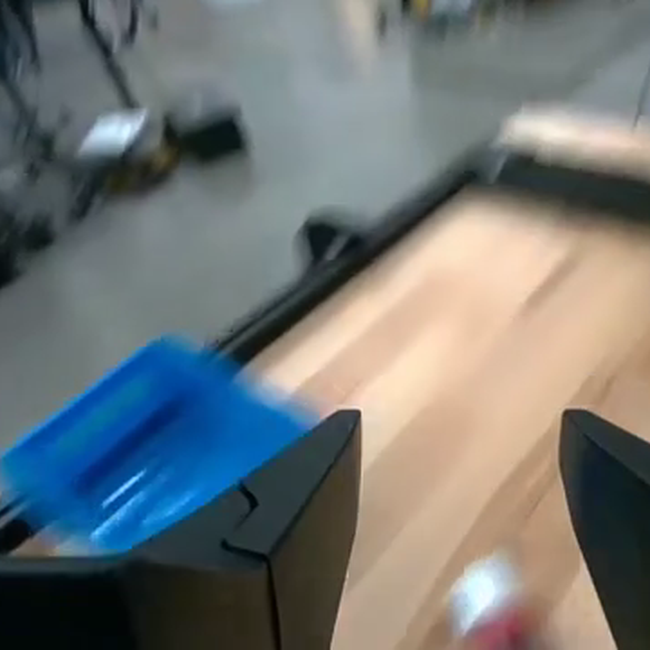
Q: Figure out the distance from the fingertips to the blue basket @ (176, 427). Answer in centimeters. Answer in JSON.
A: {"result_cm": 33.2}
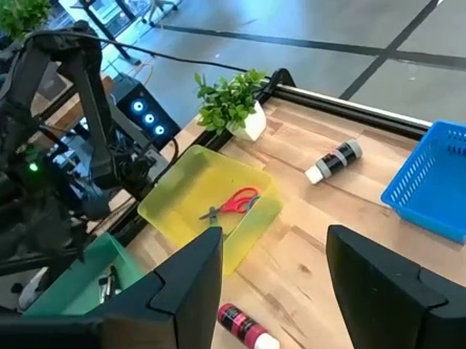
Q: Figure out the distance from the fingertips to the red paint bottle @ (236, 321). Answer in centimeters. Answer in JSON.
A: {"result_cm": 40.3}
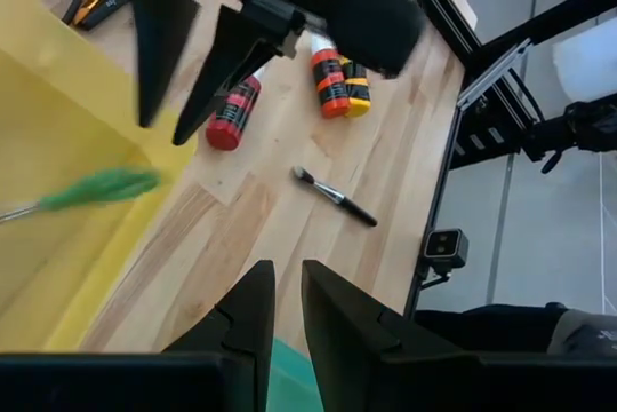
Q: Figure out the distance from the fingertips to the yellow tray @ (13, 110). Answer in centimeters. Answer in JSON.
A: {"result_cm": 26.5}
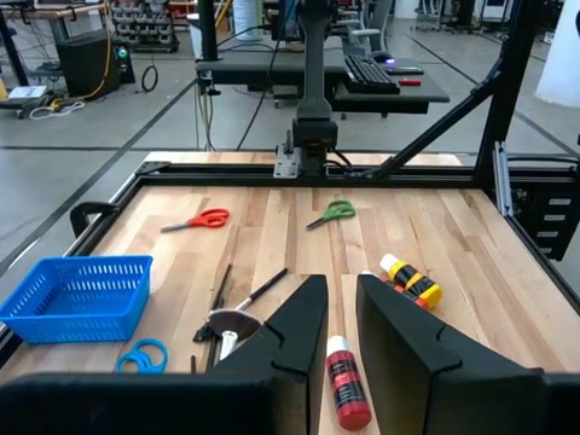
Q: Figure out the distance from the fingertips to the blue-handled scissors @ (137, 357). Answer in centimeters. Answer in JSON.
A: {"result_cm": 43.3}
